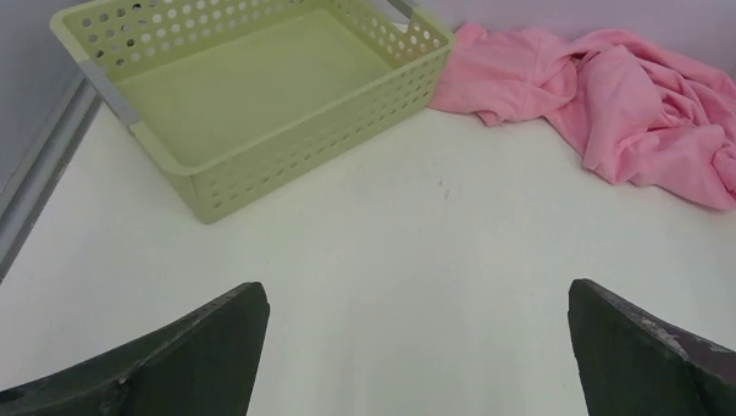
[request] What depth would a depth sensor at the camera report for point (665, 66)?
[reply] Looking through the camera, point (665, 66) is about 61.6 cm away.
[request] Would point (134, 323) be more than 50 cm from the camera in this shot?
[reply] Nope
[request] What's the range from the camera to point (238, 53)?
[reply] The estimated depth of point (238, 53) from the camera is 58.3 cm.
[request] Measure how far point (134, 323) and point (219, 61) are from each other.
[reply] The direct distance between point (134, 323) and point (219, 61) works out to 29.1 cm.
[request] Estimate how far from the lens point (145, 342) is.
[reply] The distance between the camera and point (145, 342) comes out to 10.3 cm.
